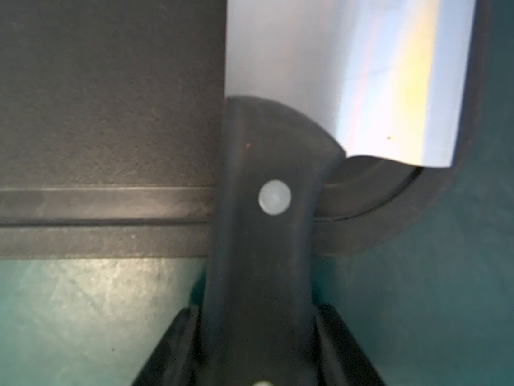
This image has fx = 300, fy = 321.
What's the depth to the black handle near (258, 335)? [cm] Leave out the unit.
7.3
